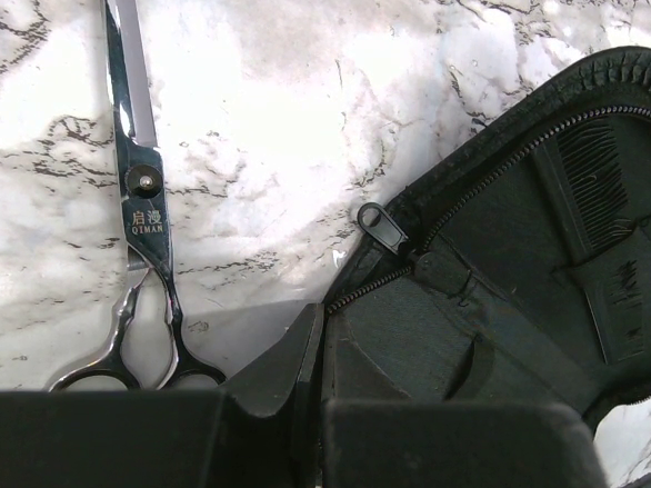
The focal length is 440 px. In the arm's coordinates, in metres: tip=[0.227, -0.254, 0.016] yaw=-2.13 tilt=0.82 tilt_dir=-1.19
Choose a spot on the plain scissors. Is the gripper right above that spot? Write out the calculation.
Plain scissors: at (139, 161)
Where the gripper would land: (313, 317)
Gap right in the picture ≈ -0.053 m
Gap up in the picture ≈ 0.054 m
Picture right, in the arm's axes = (cos(yaw), sin(yaw)) = (cos(-2.13), sin(-2.13)) = (-0.531, -0.848)
Picture up, in the arm's axes = (-sin(yaw), cos(yaw)) = (0.848, -0.531)
Move = gap right * picture right + gap up * picture up = -0.053 * (-0.531, -0.848) + 0.054 * (0.848, -0.531) = (0.074, 0.016) m
New position = tip + move = (0.227, -0.254) + (0.074, 0.016) = (0.301, -0.238) m
Length of the move = sqrt(0.074^2 + 0.016^2) = 0.076 m
Lined up (within 0.02 m)? 0.076 >= 0.02, so no
